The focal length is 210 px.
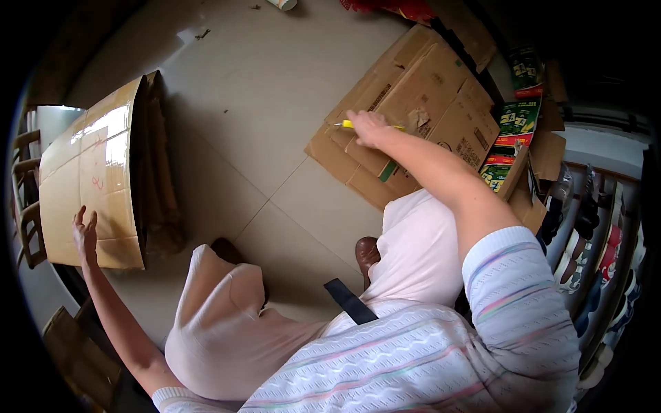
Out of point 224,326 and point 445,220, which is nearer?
point 224,326

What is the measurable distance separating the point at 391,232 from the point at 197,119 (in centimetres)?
53.2

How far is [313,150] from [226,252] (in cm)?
37.2

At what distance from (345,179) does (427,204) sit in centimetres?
28.1

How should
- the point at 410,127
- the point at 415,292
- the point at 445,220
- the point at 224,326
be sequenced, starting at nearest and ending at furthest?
the point at 224,326
the point at 445,220
the point at 415,292
the point at 410,127

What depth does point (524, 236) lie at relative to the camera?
0.134 metres

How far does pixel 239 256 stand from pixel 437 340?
54.0 centimetres

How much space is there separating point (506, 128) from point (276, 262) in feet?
3.053

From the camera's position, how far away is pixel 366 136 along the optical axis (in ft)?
1.324

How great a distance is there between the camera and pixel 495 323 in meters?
0.110

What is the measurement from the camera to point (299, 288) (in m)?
0.587

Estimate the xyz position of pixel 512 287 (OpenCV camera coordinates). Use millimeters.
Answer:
(143, 71, 114)

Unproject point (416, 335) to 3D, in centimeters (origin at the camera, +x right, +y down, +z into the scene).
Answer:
(8.7, 14.5, 18.0)

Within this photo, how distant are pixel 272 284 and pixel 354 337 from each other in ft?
1.349

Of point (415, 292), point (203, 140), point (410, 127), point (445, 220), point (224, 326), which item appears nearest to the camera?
point (224, 326)

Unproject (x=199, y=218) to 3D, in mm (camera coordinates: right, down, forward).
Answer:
(-369, 51, 496)

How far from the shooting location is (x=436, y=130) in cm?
54.3

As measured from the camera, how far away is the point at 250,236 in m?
0.550

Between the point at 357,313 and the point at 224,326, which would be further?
the point at 357,313

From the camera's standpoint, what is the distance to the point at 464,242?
196 mm

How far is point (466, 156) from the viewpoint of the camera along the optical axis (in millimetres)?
587

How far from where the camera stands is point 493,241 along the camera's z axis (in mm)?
154
